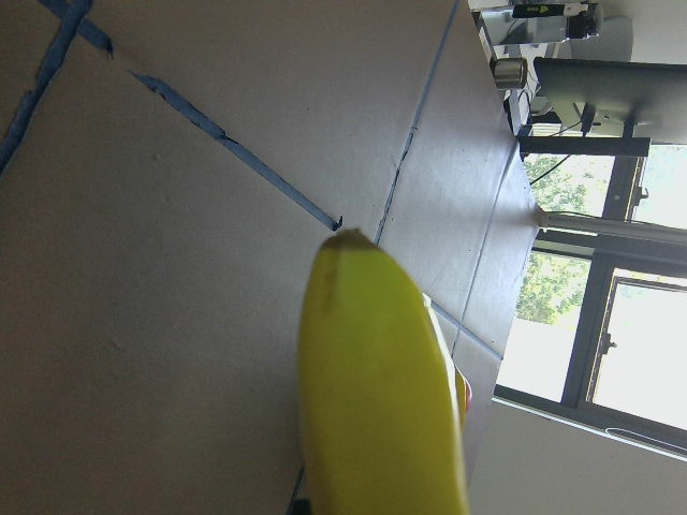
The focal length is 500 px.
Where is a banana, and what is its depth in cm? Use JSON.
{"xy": [380, 426], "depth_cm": 10.4}
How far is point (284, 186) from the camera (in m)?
0.444
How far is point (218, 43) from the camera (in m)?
0.355
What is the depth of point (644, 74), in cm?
86.8
